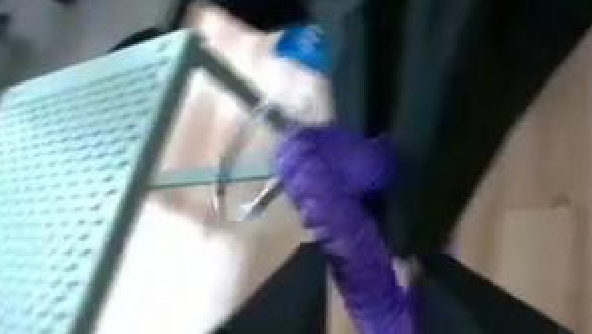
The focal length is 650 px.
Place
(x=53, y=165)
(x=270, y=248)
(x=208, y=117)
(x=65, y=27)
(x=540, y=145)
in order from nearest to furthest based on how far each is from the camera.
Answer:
(x=540, y=145)
(x=53, y=165)
(x=270, y=248)
(x=208, y=117)
(x=65, y=27)

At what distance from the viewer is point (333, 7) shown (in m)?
0.143

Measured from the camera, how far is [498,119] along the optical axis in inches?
5.18

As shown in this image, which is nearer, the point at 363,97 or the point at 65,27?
the point at 363,97

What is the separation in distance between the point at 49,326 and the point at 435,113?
0.810 feet

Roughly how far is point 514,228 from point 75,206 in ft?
0.754

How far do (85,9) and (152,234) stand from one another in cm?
327.7

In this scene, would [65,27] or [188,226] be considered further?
[65,27]

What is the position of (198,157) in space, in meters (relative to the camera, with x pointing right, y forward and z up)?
(-0.082, 0.551, 0.008)

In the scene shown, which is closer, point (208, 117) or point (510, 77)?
point (510, 77)

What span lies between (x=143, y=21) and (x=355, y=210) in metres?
3.037

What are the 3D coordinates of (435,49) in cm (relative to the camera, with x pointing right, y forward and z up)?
(2.6, 12.2, 2.2)

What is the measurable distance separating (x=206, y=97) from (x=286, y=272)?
0.509m

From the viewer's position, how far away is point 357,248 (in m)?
0.100

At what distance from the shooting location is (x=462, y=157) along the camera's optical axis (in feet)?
0.418

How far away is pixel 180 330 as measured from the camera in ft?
1.505

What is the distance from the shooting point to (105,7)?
11.064ft

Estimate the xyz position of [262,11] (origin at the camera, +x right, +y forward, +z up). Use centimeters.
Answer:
(-1.1, 21.5, 5.1)

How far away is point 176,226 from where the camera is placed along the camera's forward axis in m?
0.522

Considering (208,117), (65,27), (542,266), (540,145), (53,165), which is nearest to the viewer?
(542,266)

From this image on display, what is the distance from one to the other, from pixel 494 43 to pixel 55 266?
26.8 cm

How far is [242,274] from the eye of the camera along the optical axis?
447mm

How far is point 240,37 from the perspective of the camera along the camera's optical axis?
60.8 centimetres
